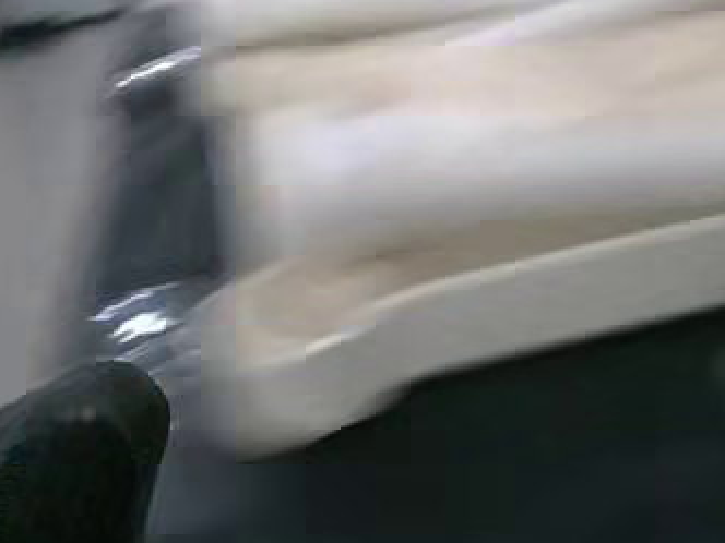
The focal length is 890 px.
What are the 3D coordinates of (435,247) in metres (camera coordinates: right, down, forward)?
(0.023, -0.007, 0.282)

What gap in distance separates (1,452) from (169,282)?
248 millimetres

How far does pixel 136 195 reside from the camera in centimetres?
39.7

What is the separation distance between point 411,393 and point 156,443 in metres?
0.185

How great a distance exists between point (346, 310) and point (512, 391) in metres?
0.056

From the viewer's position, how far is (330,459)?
257mm

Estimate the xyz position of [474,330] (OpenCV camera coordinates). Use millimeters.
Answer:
(34, 18, 269)

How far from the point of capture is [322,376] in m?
0.256

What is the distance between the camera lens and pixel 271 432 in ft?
0.821

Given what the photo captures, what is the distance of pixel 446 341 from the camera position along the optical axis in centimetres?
26.8

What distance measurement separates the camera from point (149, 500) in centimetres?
9.4

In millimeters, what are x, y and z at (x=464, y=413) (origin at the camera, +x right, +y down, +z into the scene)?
(30, 42, 266)

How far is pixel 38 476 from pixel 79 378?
0.061ft

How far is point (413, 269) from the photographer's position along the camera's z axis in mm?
281

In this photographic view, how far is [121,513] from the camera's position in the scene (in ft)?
0.277

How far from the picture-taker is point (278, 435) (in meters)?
0.251
